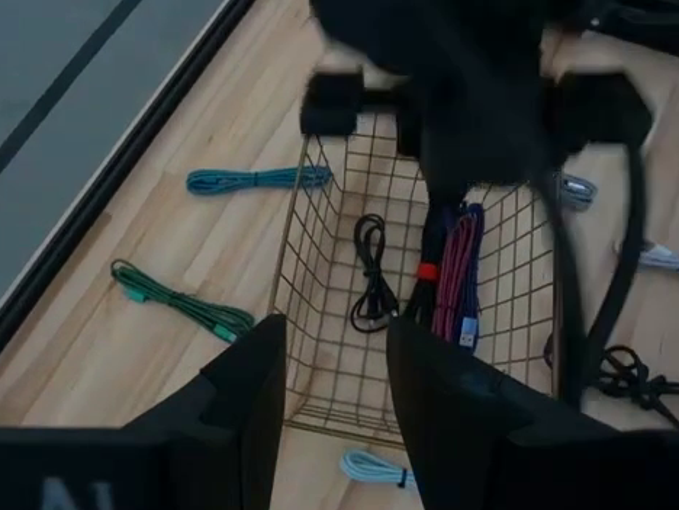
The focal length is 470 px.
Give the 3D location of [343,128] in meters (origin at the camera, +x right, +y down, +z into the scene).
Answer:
(0.001, -0.071, 0.266)

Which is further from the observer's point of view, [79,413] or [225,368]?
[79,413]

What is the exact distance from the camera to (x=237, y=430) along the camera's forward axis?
0.058 m

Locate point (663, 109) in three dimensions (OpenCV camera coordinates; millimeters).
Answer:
(377, -169, 578)

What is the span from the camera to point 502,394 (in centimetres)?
7.0

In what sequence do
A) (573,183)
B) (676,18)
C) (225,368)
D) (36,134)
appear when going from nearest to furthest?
1. (225,368)
2. (573,183)
3. (676,18)
4. (36,134)

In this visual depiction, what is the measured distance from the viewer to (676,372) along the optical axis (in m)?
0.476

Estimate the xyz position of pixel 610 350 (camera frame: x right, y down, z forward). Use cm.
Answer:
(25.9, 9.2, 47.0)

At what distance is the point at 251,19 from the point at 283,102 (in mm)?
146

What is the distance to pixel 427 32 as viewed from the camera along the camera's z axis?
16.1 centimetres

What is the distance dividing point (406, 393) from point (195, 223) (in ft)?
1.562

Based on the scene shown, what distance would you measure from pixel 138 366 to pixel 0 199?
1389mm

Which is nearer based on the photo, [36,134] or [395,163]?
[395,163]

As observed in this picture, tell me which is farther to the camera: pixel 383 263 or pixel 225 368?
pixel 383 263

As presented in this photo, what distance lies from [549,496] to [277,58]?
63.1 cm

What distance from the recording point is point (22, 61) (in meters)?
1.669

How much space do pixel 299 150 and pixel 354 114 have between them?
0.305 m

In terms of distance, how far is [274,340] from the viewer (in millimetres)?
88

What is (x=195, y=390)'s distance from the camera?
0.067 m

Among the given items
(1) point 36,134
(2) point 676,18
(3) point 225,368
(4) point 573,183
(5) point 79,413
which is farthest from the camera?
(1) point 36,134

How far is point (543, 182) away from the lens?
217mm

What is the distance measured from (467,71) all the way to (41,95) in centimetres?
187.7

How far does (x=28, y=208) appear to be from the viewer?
1.456m
